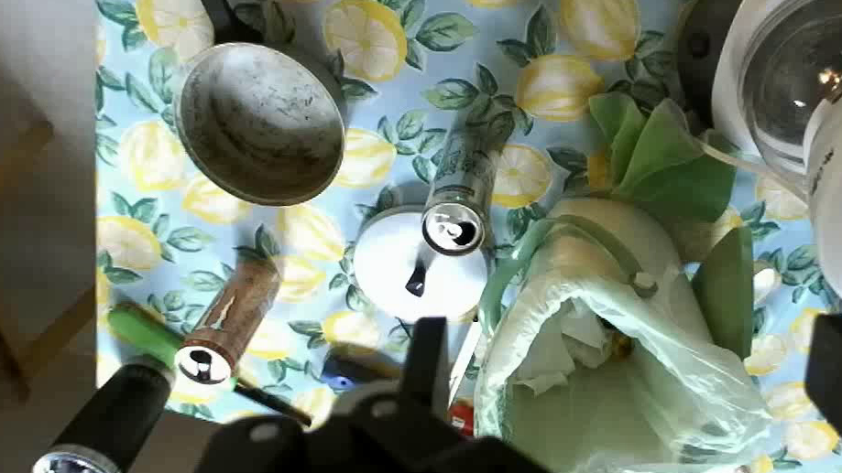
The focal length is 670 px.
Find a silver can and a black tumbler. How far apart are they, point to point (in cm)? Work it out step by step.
Silver can: at (465, 185), depth ≈ 57.2 cm
Black tumbler: at (103, 435), depth ≈ 78.2 cm
Offset across the image ≈ 51.0 cm
Depth offset = 78.2 − 57.2 = 21.0 cm
Straight-line distance = √(offset across the image² + depth offset²) = √(51.0² + 21.0²) = 55.2 cm
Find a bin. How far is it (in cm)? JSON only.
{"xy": [671, 290], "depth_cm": 58.4}
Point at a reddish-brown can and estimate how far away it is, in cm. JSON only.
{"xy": [233, 317], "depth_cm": 69.6}
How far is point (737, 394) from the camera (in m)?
0.519
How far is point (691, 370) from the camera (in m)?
0.517
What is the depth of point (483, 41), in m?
0.624
